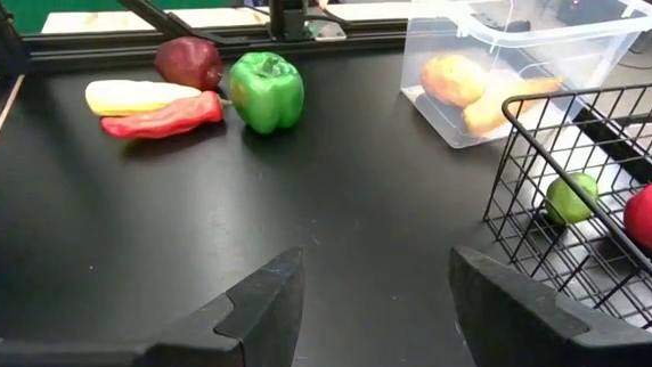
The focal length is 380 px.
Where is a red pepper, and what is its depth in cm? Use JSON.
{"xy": [172, 120], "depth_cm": 40.4}
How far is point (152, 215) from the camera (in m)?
0.349
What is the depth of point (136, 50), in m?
0.511
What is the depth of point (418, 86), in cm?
47.7
